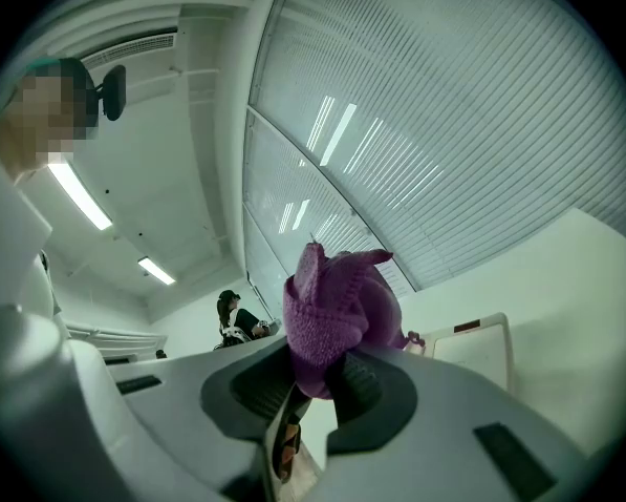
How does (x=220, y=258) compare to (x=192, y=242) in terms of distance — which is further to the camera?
(x=220, y=258)

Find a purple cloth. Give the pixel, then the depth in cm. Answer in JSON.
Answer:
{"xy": [341, 310], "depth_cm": 7.7}

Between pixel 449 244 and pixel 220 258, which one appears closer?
pixel 449 244

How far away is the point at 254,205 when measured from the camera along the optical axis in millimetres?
1615

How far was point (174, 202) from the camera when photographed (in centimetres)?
213.1

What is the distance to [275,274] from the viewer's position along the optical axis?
199.3 cm

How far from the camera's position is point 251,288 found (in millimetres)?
4378

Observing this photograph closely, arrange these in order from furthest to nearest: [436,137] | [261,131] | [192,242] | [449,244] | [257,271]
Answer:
[192,242]
[257,271]
[261,131]
[449,244]
[436,137]

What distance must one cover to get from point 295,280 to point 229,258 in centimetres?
524.2

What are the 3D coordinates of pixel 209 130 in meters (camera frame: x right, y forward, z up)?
(-1.402, 1.616, 1.656)

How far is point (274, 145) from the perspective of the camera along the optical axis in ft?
3.03

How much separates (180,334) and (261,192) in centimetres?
444.8

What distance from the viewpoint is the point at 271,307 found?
3.28 m

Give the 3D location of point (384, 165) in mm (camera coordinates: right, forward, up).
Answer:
(254, 500, 304)

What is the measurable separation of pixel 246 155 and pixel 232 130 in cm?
36.5

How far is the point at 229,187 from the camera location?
203.3cm

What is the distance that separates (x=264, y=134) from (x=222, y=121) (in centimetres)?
101.7

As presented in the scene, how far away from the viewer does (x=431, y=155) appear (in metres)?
0.37
